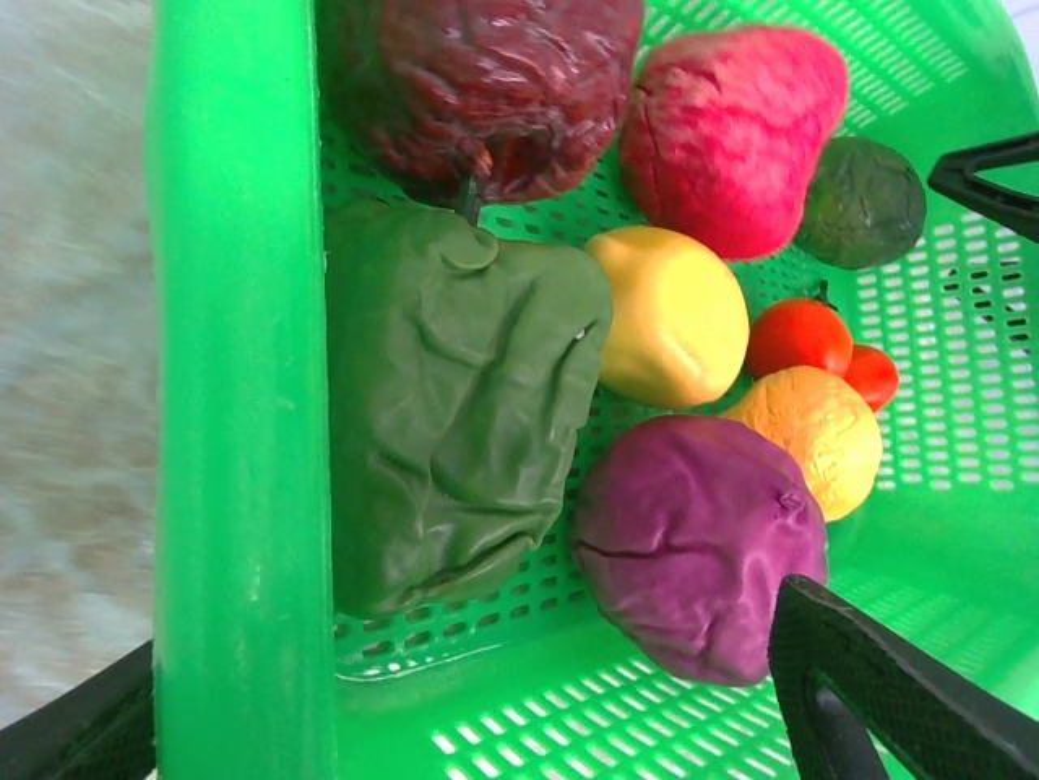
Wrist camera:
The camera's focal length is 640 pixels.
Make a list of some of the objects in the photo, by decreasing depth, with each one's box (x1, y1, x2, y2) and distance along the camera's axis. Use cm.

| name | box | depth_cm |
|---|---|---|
| dark green avocado | [795, 136, 927, 270] | 28.5 |
| red tomato | [844, 344, 899, 411] | 26.6 |
| red tomato | [745, 299, 854, 379] | 24.5 |
| yellow lemon | [724, 367, 883, 522] | 22.3 |
| pink red plush fruit | [619, 24, 849, 260] | 18.9 |
| yellow lemon | [586, 226, 750, 410] | 18.2 |
| dark green bell pepper | [326, 202, 612, 618] | 11.9 |

